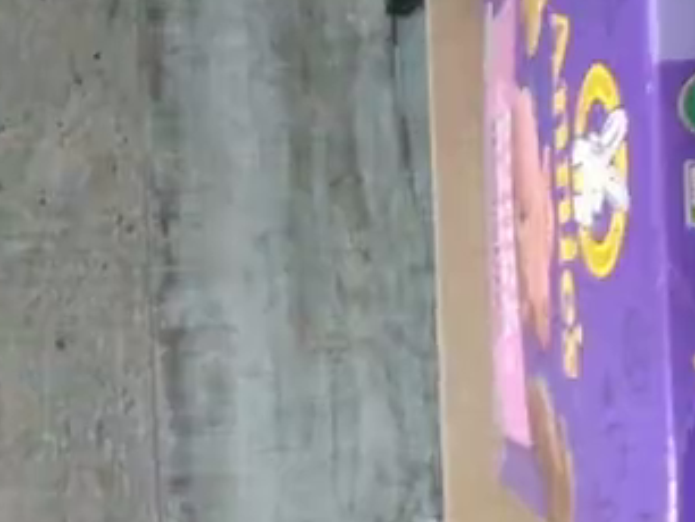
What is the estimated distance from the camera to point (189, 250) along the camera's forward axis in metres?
0.459

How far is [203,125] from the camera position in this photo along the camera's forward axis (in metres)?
0.463

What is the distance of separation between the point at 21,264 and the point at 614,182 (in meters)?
0.285

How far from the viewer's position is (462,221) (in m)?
0.392

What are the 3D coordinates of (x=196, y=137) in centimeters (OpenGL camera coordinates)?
(-5.1, 4.2, -46.2)

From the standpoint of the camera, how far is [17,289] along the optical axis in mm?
454

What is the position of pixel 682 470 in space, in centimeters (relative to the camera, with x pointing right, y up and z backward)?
(4.5, -2.9, -18.9)

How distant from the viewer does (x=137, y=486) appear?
45.1cm

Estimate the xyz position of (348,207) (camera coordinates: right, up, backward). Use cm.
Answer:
(0.0, 1.8, -46.4)

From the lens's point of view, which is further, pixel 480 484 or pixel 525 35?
pixel 480 484

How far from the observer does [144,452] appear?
1.482 feet

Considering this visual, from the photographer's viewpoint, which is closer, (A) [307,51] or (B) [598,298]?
(B) [598,298]

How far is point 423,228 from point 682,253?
0.276 m

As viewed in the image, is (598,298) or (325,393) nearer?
(598,298)

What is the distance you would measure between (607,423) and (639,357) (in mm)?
24

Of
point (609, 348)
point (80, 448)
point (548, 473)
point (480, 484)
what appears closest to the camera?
point (609, 348)

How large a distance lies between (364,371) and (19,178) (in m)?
0.133

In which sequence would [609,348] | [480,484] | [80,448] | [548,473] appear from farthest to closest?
[80,448]
[480,484]
[548,473]
[609,348]

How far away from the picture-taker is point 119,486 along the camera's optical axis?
45.0 centimetres

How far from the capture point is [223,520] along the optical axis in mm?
452

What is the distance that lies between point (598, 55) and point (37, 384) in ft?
0.923

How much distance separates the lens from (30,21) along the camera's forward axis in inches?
18.17

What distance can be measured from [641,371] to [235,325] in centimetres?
26.7
